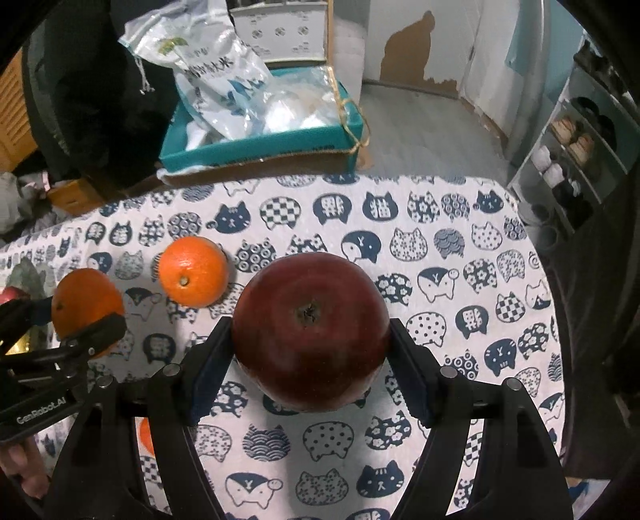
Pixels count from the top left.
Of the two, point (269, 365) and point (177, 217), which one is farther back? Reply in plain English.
Of the two, point (269, 365) and point (177, 217), the farther is point (177, 217).
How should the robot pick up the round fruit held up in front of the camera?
Grip it gently from both sides with even pressure so it doesn't bruise or slip.
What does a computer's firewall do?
It filters network traffic to block unwanted connections.
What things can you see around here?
I can see a dark red fruit, orange fruits, a cat-patterned cloth, black grippers, a teal box with plastic bags and a shoe rack.
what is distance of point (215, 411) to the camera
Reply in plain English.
The z-distance from the camera to point (215, 411) is 17.4 centimetres.
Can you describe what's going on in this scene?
A dark gripper is holding a round, dark red fruit above a table covered with a cat-patterned cloth. Orange fruits sit on the table, and a second gripper reaches in from the left. Behind the table are a teal box with plastic bags in it and a rack of shoes.
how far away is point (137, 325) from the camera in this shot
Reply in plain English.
In this image, the depth of point (137, 325) is roughly 20.1 centimetres.
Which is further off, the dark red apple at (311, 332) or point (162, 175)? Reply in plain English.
Between the dark red apple at (311, 332) and point (162, 175), the more distant from the lens is point (162, 175).
